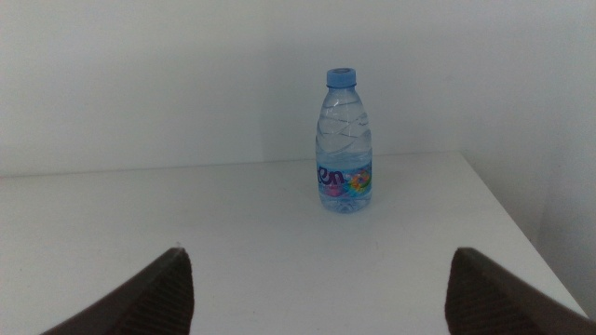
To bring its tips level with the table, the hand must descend 19.5 cm.
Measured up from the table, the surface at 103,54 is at 17.9 cm.
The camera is 27.5 cm above the table.
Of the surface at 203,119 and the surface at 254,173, the surface at 203,119 is higher.
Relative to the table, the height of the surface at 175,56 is 17.0 cm.
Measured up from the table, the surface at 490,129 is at 3.9 cm.
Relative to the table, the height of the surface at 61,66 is 16.6 cm.
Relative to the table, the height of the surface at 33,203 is 0.0 cm.
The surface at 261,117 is 7.5 cm above the table.
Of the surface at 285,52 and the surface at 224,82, the surface at 285,52 is higher.
